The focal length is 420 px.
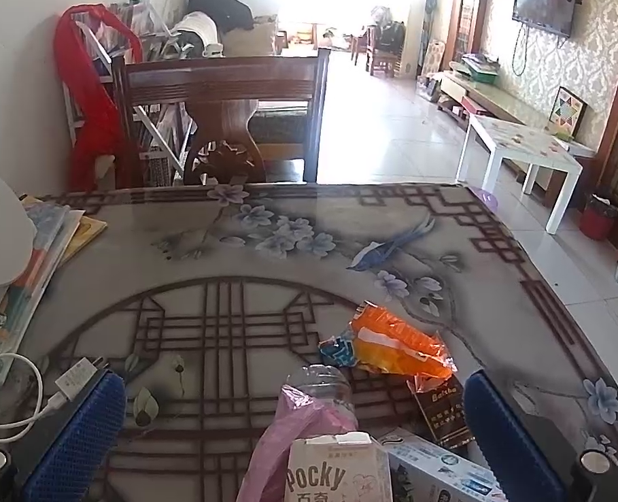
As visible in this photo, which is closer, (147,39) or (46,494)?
(46,494)

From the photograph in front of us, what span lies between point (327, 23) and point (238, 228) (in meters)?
4.947

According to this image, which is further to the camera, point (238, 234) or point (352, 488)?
point (238, 234)

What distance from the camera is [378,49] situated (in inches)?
179.70

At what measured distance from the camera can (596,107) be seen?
2201 mm

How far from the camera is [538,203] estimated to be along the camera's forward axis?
241.0cm

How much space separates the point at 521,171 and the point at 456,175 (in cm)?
54.7

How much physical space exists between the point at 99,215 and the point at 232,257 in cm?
24.9

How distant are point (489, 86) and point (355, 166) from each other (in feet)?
5.875

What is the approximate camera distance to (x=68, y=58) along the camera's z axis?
32.32 inches

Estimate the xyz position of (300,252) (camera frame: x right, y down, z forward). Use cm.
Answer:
(-1.1, 0.2, 56.4)

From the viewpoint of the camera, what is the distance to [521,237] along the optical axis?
206.7 cm

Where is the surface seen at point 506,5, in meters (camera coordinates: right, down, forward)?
(1.773, -2.179, 2.954)

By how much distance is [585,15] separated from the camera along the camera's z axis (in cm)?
210.8

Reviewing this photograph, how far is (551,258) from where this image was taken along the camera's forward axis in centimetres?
192.2

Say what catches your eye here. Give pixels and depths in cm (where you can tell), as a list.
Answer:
- wooden chair (221, 113): 76.6 cm
- orange wrapper (398, 345): 36.5 cm
- glass-topped table (269, 236)
- clear plastic bottle (323, 392)
- white-blue carton (453, 488): 23.5 cm

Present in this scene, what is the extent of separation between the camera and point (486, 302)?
50.7 cm

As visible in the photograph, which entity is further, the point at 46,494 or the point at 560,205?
the point at 560,205
